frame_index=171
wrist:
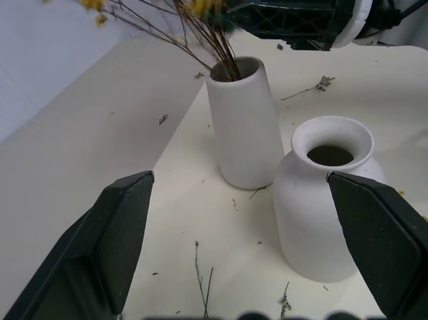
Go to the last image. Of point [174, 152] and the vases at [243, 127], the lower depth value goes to the vases at [243, 127].
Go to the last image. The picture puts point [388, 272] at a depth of 68 millimeters.
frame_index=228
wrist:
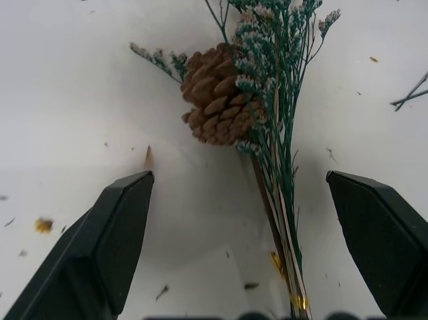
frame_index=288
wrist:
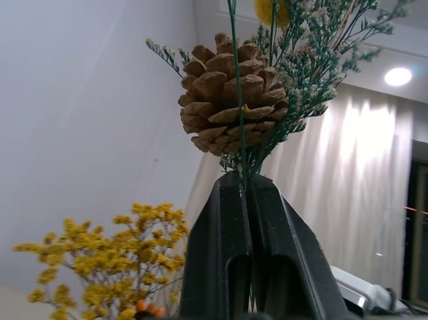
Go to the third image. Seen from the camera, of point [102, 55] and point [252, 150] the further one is point [102, 55].
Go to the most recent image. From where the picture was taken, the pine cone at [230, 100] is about 92 millimeters away.
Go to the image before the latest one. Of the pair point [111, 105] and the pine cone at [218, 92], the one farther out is point [111, 105].
